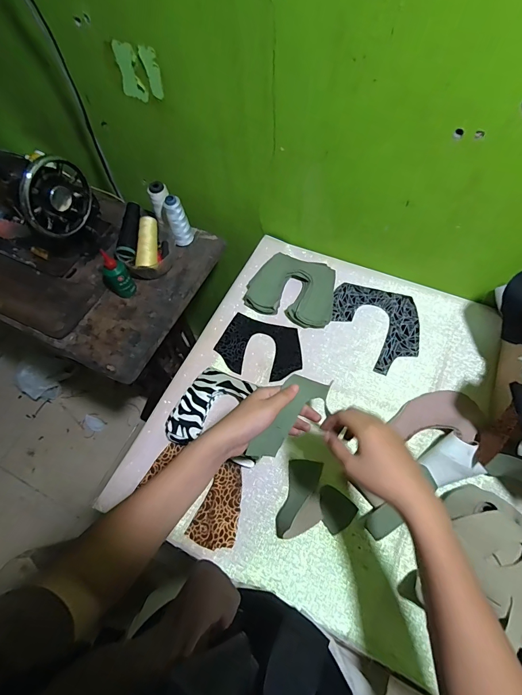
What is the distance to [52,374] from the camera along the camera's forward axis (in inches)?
52.07

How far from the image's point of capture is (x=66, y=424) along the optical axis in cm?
134.4

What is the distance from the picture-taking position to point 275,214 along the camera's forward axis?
71.6cm

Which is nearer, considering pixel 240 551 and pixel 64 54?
pixel 240 551

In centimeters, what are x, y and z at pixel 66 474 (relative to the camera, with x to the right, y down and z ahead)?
(-70.9, 46.5, 127.0)

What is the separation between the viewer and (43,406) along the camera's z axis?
137.5 centimetres

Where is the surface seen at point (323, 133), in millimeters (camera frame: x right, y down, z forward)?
(96, -331, 536)

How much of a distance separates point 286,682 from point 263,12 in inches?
26.67

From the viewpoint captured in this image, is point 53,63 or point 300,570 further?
point 53,63

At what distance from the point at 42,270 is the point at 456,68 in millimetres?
782

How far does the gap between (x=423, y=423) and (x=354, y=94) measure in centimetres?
49.1

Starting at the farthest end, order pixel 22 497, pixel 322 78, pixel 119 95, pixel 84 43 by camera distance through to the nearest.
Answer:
pixel 22 497, pixel 119 95, pixel 84 43, pixel 322 78

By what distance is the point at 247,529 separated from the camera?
0.520 m

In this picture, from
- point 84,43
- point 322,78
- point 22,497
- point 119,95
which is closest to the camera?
point 322,78

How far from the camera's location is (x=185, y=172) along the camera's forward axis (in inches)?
29.64

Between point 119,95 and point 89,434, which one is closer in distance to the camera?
point 119,95

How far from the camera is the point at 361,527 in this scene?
1.669ft

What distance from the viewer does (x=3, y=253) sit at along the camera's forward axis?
30.72 inches

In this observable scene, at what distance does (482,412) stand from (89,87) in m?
0.908

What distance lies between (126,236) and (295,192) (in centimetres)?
34.6

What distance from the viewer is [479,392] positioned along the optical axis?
584mm

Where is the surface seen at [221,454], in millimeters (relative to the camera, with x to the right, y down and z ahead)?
(-44, 119, 384)

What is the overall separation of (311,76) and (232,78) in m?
0.129
